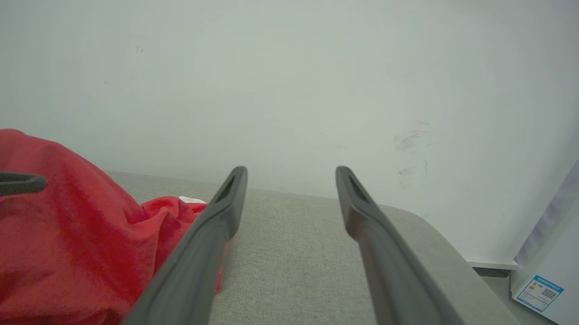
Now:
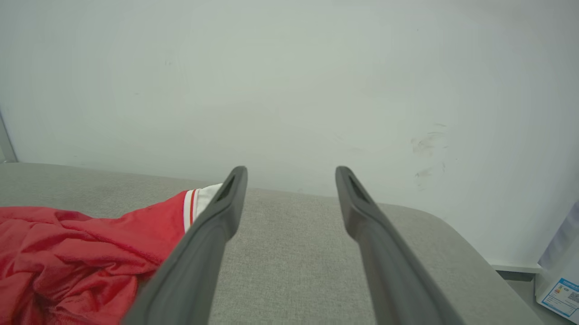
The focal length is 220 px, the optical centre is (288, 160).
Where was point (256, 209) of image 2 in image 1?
hidden
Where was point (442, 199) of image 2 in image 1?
[424, 197]
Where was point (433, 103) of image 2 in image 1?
[418, 101]
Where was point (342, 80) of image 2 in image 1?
[327, 75]
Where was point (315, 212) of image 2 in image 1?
[296, 212]
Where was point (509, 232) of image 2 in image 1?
[487, 230]
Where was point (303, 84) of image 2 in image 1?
[286, 77]
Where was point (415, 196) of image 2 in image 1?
[398, 194]
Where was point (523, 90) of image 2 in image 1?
[505, 91]
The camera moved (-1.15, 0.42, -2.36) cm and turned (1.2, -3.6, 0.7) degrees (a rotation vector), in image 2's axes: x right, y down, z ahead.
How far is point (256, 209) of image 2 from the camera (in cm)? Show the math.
Match in image 1: hidden, so can't triangulate
Estimated depth ≈ 40.1 cm
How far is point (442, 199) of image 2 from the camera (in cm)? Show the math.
Match in image 1: (424, 197)
Lens distortion: small
Without the rotation = (424, 197) rotated by (-1.2, 3.6, -0.7) degrees = (445, 202)
Shift in x = 445 - 442 = 3 px, too small to triangulate
Estimated depth ≈ 66.4 cm
